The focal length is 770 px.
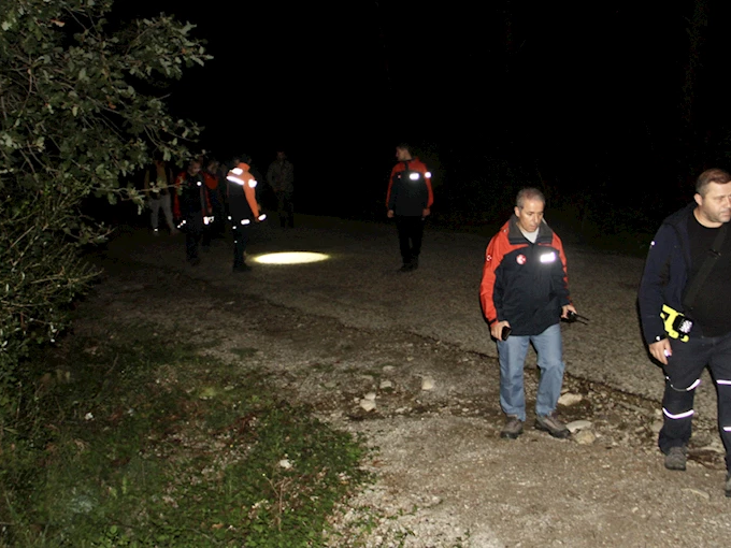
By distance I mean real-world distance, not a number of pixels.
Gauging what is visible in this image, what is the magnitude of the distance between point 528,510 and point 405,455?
1.11 metres

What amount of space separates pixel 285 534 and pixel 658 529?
80.6 inches

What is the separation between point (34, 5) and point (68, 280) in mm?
1871

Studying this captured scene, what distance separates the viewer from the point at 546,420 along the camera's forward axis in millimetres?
5616

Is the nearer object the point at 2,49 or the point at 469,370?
the point at 2,49

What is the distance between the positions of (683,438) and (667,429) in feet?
0.36

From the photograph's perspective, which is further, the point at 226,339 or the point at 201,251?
the point at 201,251

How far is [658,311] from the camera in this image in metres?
4.90

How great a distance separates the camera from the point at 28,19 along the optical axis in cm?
489

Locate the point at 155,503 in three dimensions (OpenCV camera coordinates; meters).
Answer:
(-1.33, 1.45, 4.83)

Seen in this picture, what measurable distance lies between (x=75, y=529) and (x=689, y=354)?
3901 mm

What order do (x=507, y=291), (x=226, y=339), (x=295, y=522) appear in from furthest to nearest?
(x=226, y=339)
(x=507, y=291)
(x=295, y=522)

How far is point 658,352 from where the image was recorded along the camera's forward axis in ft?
16.1

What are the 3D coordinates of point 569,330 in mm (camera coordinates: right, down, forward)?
(2190, 608, 8352)

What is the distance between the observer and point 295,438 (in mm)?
5668

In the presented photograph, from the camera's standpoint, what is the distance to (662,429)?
5126mm

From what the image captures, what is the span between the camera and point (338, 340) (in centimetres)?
823

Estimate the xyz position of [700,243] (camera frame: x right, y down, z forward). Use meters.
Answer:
(2.05, -0.19, 4.77)

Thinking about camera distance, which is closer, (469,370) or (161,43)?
(161,43)

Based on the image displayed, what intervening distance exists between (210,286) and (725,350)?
7844 millimetres

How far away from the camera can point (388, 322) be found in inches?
346

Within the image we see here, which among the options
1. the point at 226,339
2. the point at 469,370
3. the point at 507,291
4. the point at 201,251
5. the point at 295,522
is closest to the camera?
the point at 295,522

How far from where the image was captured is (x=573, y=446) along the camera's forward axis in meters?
5.37
